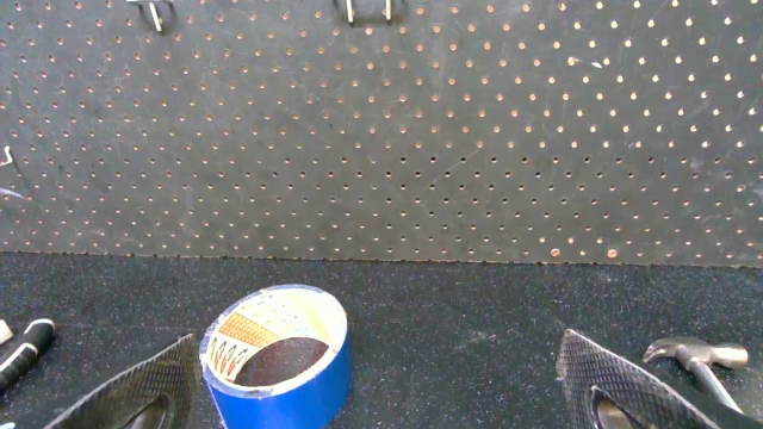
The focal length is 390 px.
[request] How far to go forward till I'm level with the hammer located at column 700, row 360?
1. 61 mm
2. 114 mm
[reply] 2
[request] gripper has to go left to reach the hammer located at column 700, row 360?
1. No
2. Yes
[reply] 1
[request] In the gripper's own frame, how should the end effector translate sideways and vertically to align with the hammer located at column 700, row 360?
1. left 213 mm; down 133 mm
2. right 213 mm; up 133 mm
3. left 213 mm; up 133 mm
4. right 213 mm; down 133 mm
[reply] 4
